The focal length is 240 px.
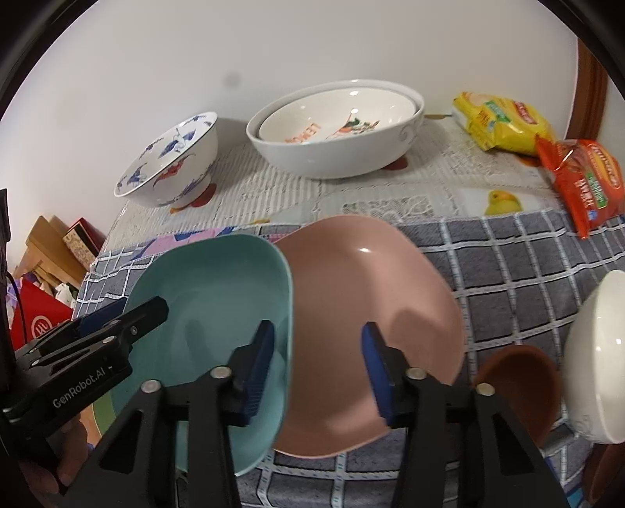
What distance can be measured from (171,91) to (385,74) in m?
0.336

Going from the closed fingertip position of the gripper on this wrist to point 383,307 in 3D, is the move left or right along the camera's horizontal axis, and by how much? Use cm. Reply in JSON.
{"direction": "right", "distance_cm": 4.2}

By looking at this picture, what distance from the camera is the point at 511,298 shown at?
0.440 ft

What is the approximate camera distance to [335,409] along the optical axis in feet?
0.412

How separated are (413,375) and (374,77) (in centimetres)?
37.1

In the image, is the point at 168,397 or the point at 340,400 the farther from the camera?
the point at 340,400

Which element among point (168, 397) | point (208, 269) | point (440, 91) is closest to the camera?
point (168, 397)

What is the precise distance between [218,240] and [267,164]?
19.3 centimetres

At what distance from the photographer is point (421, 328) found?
135mm

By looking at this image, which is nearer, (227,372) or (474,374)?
(227,372)

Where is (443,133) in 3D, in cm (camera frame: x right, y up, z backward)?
(17.4, 18.4, -26.1)

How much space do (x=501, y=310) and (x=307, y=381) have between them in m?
0.144

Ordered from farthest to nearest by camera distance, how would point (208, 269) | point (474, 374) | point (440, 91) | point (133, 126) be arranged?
point (133, 126), point (440, 91), point (208, 269), point (474, 374)

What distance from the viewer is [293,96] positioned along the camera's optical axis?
27.3 cm

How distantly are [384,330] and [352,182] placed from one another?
152mm

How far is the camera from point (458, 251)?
0.164 m

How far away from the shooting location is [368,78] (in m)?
0.266

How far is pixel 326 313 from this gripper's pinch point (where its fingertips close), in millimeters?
32

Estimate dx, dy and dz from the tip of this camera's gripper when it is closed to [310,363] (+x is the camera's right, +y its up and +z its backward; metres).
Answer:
(-0.005, -0.025, -0.016)

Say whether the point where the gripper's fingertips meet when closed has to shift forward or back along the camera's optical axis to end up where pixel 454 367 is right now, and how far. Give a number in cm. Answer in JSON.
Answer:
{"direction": "back", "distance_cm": 2.7}

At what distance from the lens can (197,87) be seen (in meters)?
0.264

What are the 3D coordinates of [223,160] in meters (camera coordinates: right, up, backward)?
(-0.150, 0.169, -0.338)

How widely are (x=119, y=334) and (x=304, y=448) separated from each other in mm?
118

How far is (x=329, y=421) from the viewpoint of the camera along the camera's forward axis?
12.0cm

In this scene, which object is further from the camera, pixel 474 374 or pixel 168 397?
pixel 474 374

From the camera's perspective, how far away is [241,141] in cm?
35.0

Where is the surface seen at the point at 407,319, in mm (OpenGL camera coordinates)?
(57, -34, -143)
